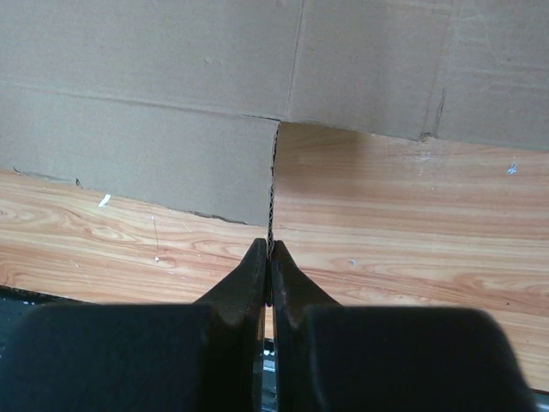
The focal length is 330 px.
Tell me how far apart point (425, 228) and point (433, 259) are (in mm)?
22

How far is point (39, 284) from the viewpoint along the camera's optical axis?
305 mm

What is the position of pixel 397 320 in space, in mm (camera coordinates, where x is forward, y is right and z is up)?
(33, 13, -12)

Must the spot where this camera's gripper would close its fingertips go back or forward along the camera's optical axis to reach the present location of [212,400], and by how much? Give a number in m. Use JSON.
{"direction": "back", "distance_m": 0.112}

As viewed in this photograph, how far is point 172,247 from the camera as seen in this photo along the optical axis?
25.0 cm

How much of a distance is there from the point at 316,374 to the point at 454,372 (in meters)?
0.013

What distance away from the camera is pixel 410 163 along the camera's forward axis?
0.187 meters

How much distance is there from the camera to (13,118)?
0.205 m

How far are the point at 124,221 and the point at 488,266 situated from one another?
24.9 centimetres

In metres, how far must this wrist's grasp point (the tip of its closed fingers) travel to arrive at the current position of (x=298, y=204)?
0.070

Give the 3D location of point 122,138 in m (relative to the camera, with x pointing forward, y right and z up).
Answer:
(0.193, -0.087, 0.038)

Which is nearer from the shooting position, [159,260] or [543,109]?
[543,109]

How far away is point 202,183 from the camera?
190 millimetres

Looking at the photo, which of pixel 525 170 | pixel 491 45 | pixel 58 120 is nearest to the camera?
pixel 491 45

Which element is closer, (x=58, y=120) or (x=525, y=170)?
(x=525, y=170)

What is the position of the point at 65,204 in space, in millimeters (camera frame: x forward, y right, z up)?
(261, -163, -1)

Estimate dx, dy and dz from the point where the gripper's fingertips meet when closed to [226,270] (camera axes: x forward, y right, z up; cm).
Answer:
(9.6, -2.7, -3.0)

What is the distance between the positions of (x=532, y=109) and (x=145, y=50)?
0.193m

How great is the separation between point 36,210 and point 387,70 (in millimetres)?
282

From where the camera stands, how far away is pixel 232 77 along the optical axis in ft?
0.564

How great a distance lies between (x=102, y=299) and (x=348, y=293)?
21.2cm

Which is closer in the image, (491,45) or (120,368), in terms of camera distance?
(120,368)

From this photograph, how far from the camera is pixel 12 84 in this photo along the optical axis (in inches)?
7.84

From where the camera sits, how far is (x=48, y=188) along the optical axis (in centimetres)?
26.0

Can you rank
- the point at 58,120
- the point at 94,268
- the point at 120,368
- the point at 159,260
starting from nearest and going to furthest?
1. the point at 120,368
2. the point at 58,120
3. the point at 159,260
4. the point at 94,268

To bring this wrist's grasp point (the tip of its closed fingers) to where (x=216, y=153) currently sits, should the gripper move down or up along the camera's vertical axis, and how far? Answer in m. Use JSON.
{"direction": "up", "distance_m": 0.047}

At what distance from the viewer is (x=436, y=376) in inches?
1.17
